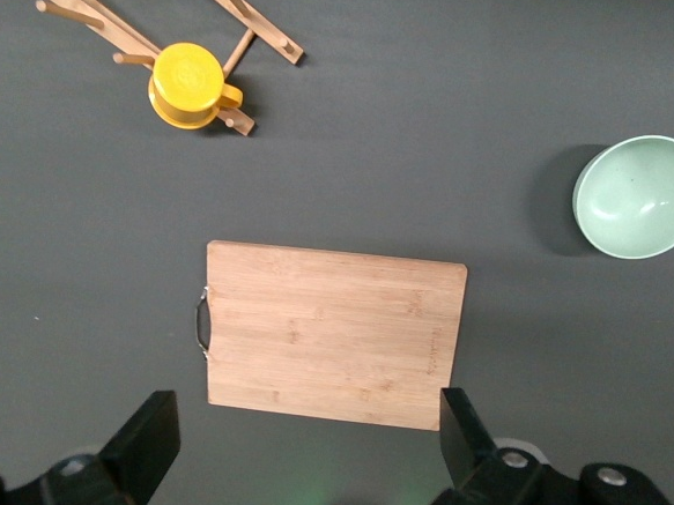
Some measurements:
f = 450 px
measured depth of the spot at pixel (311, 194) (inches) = 22.2
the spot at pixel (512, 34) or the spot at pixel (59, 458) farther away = spot at pixel (59, 458)
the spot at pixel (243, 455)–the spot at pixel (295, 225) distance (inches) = 14.2
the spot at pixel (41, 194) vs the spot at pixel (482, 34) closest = spot at pixel (482, 34)
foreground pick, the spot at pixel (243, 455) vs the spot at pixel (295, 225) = spot at pixel (295, 225)
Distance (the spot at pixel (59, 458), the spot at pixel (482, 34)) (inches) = 33.5
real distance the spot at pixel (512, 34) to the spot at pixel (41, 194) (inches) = 24.5
